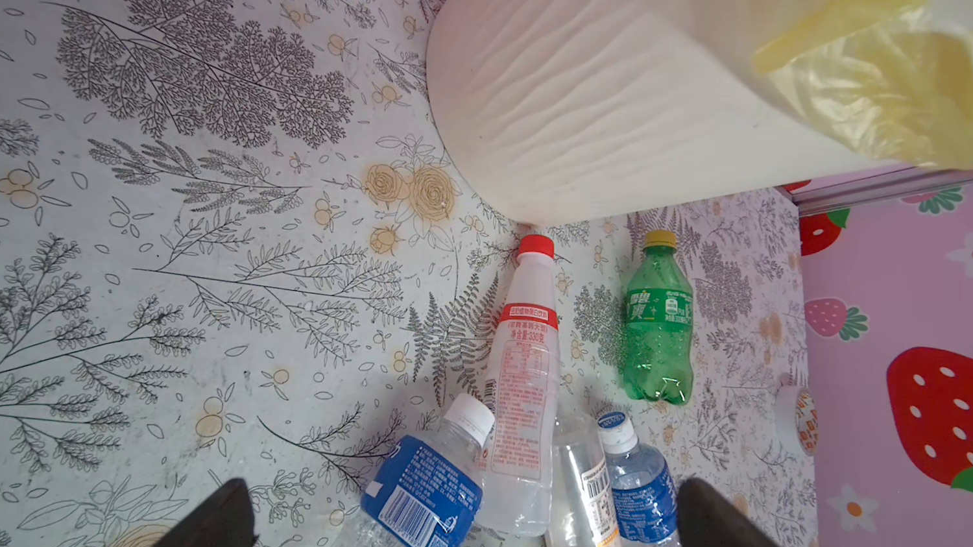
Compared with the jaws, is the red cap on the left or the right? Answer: Right
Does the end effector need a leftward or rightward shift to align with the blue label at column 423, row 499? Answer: Left
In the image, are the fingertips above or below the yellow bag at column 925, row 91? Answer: Below
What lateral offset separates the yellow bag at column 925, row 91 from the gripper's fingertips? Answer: Right 16.2 cm
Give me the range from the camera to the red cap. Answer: 36.6 cm
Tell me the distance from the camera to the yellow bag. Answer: 15.3 cm
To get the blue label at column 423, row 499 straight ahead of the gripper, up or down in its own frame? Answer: Down
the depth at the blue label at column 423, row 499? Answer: 24.6 cm
